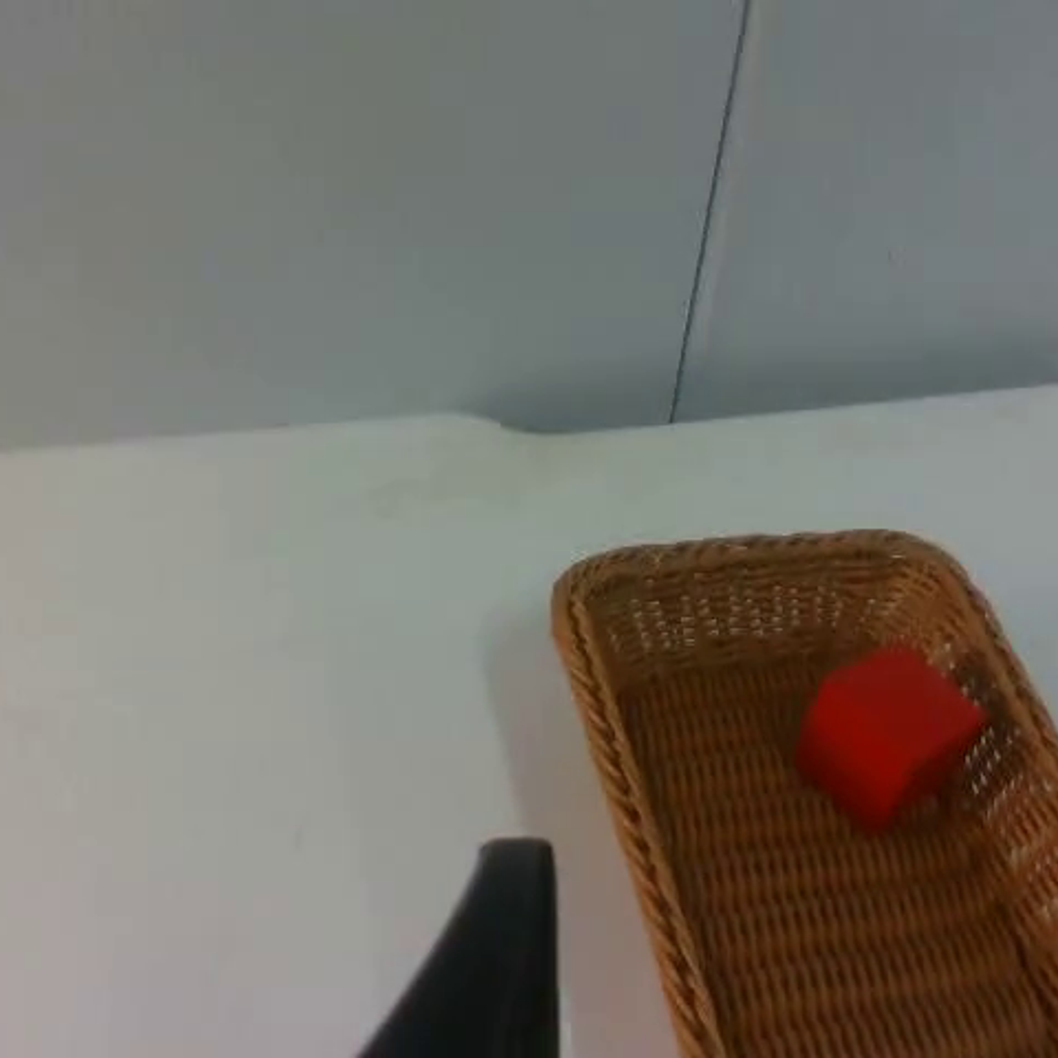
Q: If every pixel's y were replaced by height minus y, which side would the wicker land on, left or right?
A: right
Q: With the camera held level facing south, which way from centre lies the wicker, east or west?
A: west
